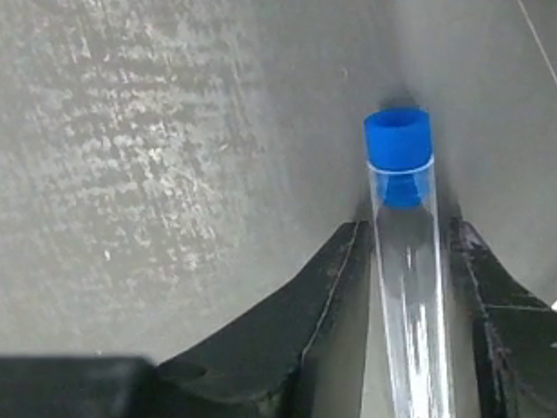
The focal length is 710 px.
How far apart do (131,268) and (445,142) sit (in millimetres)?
77

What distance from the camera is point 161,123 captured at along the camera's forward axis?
0.15m

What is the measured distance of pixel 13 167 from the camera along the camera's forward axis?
16.3cm

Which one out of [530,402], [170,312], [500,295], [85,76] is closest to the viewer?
[530,402]

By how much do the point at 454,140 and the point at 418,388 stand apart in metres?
0.06

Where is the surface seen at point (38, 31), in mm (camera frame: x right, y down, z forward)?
(-47, -36, 147)

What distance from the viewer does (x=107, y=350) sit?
0.18m

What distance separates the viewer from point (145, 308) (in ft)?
0.57

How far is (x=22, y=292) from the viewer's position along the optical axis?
0.18 metres

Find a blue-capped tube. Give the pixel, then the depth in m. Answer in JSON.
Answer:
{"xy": [407, 277], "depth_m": 0.149}

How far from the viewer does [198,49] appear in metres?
0.14

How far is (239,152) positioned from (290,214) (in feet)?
0.06

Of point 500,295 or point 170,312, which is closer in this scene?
point 500,295

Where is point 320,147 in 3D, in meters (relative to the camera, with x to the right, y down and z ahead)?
(0.009, -0.013, 0.146)

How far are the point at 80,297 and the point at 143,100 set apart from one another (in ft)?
0.17

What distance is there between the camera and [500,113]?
134 millimetres

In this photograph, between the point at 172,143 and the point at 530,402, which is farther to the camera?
the point at 172,143

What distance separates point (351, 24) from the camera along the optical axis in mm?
133
